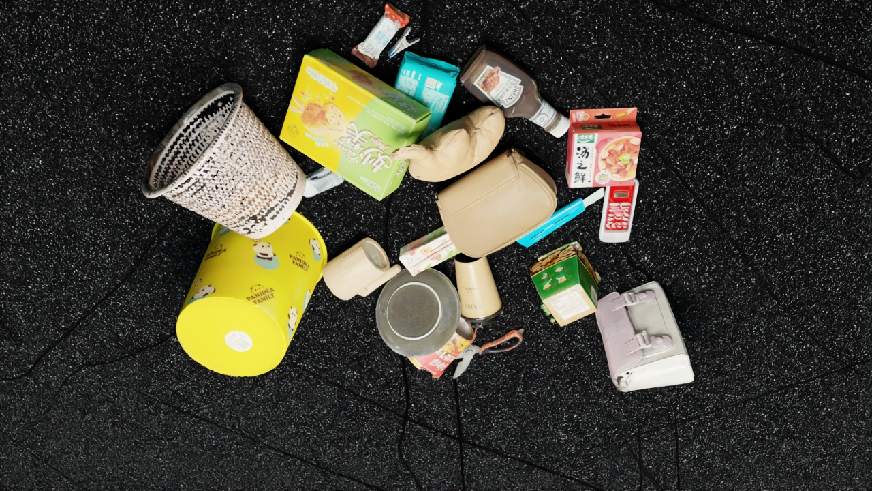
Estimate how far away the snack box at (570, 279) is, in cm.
120.0
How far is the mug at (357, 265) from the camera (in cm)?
122.2
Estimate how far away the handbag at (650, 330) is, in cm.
120.3
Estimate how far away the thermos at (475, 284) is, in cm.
122.2
